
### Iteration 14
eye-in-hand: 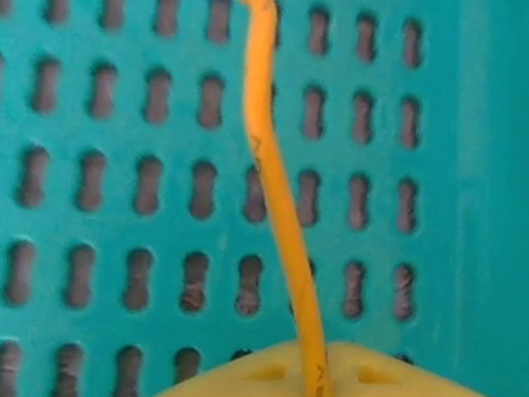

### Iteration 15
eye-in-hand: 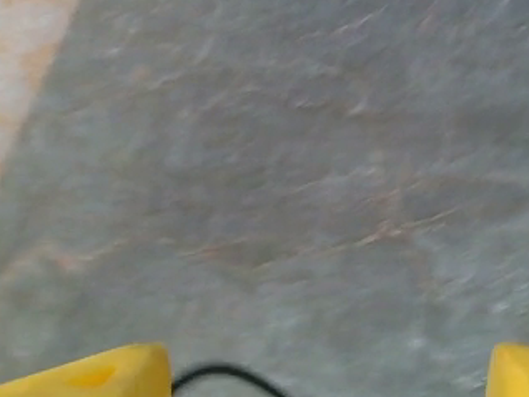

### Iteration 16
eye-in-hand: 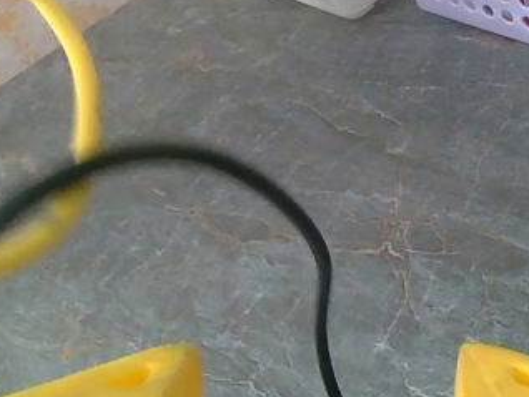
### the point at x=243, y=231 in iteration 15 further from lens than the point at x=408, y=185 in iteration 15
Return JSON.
{"estimate": true}

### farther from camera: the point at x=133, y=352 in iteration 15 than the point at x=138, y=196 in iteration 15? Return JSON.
{"estimate": false}

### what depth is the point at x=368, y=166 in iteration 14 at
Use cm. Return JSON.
{"estimate_cm": 11.3}

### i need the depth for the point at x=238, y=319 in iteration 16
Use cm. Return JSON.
{"estimate_cm": 32.9}

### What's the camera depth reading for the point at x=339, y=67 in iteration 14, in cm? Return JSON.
{"estimate_cm": 11.4}

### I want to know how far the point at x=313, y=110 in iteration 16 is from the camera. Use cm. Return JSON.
{"estimate_cm": 41.5}

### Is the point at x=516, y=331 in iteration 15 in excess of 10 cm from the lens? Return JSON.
{"estimate": true}

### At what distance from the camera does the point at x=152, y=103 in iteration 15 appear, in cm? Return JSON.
{"estimate_cm": 47.1}

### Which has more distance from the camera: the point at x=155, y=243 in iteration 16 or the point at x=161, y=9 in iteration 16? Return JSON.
{"estimate": "point at x=161, y=9 in iteration 16"}

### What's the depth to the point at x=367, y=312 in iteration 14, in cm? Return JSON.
{"estimate_cm": 11.1}

